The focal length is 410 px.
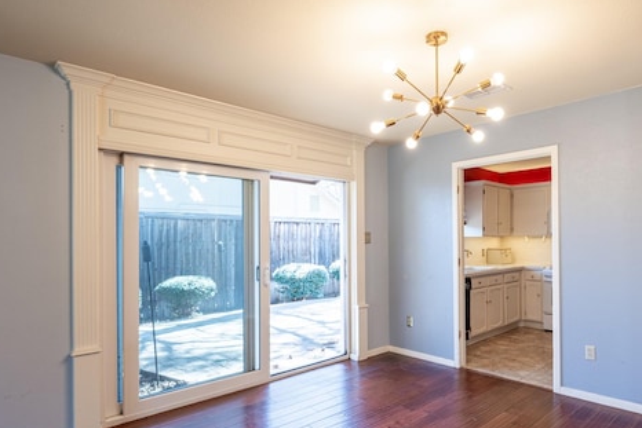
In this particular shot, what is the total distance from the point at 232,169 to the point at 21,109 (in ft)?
4.79

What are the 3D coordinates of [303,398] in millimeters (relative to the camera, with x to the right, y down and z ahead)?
(-138, 1577, 3370)

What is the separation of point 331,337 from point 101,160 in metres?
3.54

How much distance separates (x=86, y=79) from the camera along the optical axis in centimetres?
295

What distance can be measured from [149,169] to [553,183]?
11.0 feet

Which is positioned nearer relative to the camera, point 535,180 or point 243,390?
point 243,390

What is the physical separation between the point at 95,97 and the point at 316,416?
2.78m

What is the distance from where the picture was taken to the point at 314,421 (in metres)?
2.91

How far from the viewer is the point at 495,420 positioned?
2.79 m

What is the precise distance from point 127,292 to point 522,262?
18.3 feet

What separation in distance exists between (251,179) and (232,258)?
74 cm

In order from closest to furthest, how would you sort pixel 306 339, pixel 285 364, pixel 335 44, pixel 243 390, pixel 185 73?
pixel 335 44, pixel 185 73, pixel 243 390, pixel 285 364, pixel 306 339

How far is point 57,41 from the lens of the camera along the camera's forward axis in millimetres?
2572

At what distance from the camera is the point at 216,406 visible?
328 cm

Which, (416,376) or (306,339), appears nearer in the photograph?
(416,376)

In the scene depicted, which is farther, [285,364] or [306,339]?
[306,339]

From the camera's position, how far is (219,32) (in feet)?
7.91

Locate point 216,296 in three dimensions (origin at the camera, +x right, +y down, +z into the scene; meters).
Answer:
(-0.90, 0.74, 3.62)

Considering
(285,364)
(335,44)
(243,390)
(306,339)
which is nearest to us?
(335,44)

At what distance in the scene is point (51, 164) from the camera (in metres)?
2.86

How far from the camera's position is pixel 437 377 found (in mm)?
3760

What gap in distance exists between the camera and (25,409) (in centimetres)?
263

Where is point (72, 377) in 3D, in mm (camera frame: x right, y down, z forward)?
(-1641, 1101, 2786)
